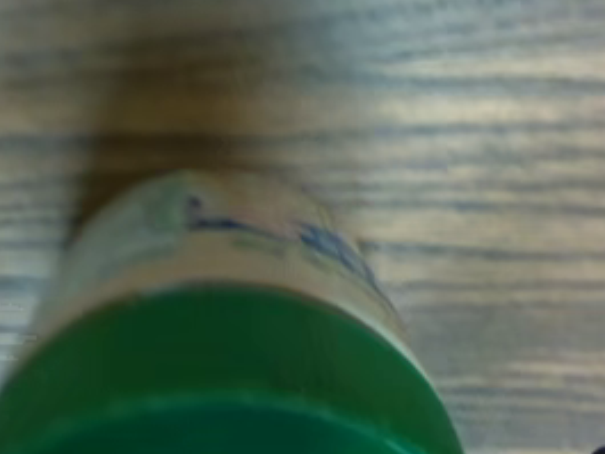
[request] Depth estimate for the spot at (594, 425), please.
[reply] around 178 mm
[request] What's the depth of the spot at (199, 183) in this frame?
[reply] around 137 mm
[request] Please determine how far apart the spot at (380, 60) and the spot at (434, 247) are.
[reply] around 41 mm
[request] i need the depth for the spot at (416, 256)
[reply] around 159 mm
